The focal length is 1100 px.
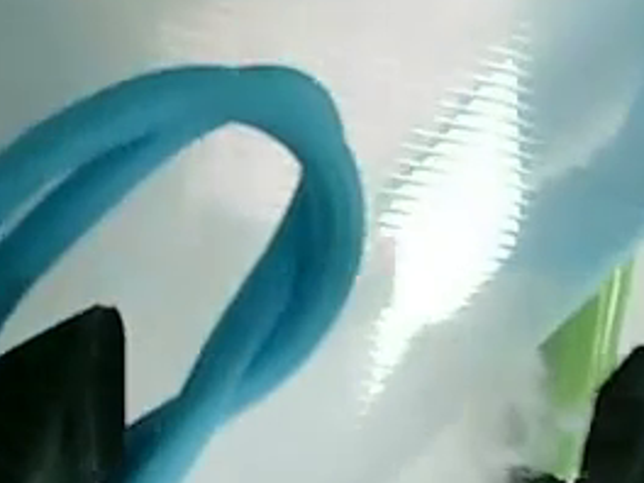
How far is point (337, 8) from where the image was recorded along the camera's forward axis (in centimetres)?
17.0

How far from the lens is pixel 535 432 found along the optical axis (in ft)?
0.69

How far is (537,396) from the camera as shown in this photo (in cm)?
21.0

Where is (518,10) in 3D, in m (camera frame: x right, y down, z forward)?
(0.033, -0.039, 0.189)

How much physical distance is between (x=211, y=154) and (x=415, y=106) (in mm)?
39

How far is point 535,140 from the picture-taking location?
0.20 meters

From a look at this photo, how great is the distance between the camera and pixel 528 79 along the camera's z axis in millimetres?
194

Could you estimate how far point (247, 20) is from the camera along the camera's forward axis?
162mm

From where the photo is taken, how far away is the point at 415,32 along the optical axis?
179 millimetres

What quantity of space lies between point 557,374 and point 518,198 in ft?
0.12

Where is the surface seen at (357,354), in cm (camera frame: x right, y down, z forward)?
(0.6, 1.9, 18.6)

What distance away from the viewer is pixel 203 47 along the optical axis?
159 mm

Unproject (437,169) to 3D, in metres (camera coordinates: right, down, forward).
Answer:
(0.019, -0.012, 0.187)

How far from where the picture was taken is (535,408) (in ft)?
0.69
